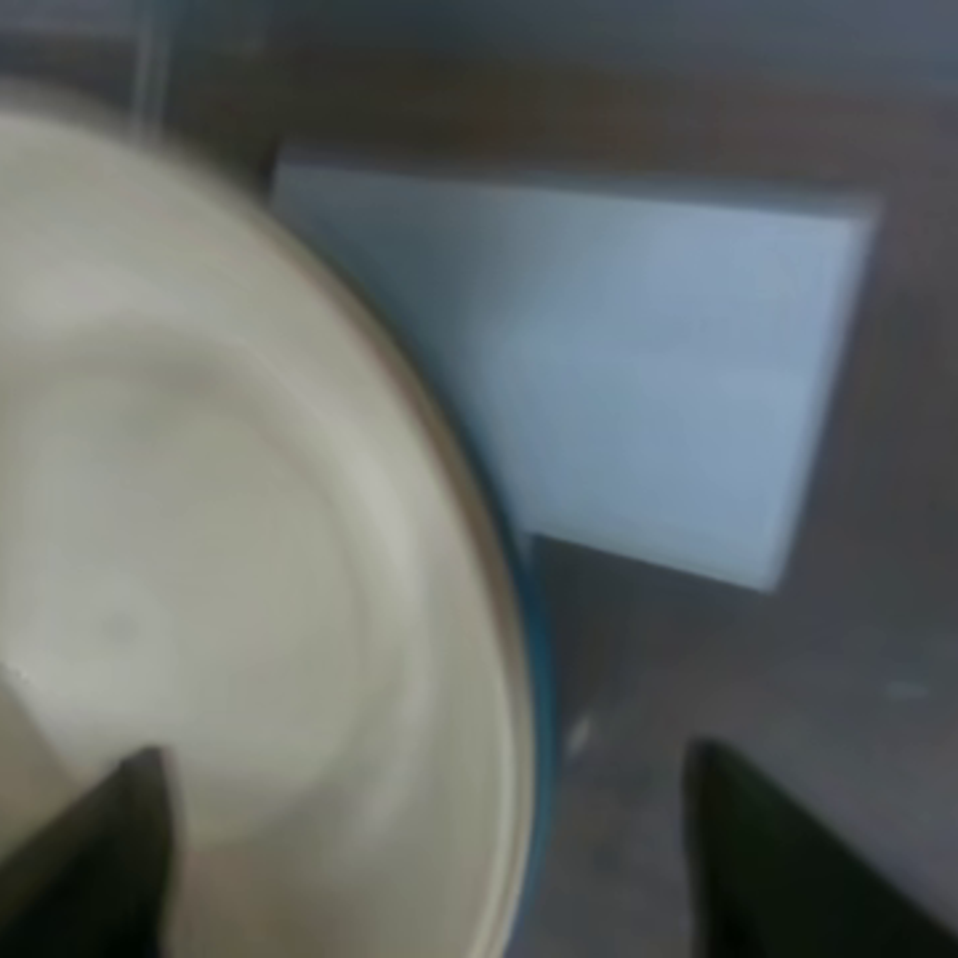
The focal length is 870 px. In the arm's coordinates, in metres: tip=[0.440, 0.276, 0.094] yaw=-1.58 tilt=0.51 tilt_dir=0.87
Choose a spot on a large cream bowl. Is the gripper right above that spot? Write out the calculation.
Large cream bowl: at (46, 557)
Where the gripper would land: (595, 593)
Offset right in the image: about -0.135 m
Offset up in the image: about -0.001 m
Image right, in the arm's axes = (cos(yaw), sin(yaw)) = (cos(-1.58), sin(-1.58)) = (-0.009, -1.000)
Image up, in the arm's axes = (-sin(yaw), cos(yaw)) = (1.000, -0.009)
Move = offset right * image right + offset up * image up = -0.135 * (-0.009, -1.000) + (-0.001) * (1.000, -0.009) = (0.000, 0.135) m
New position = tip + move = (0.440, 0.276) + (0.000, 0.135) = (0.440, 0.411) m
Length of the move = sqrt(0.000^2 + 0.135^2) = 0.135 m
Lined up (within 0.02 m)? 0.135 >= 0.02, so no
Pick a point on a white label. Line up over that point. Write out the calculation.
White label: at (634, 373)
Where the gripper would land: (595, 593)
Offset right in the image: about 0.007 m
Offset up in the image: about 0.046 m
Image right, in the arm's axes = (cos(yaw), sin(yaw)) = (cos(-1.58), sin(-1.58)) = (-0.009, -1.000)
Image up, in the arm's axes = (-sin(yaw), cos(yaw)) = (1.000, -0.009)
Move = offset right * image right + offset up * image up = 0.007 * (-0.009, -1.000) + 0.046 * (1.000, -0.009) = (0.046, -0.007) m
New position = tip + move = (0.440, 0.276) + (0.046, -0.007) = (0.486, 0.269) m
Length of the move = sqrt(0.046^2 + (-0.007)^2) = 0.047 m
Already lined up (within 0.02 m)? 0.047 >= 0.02, so no
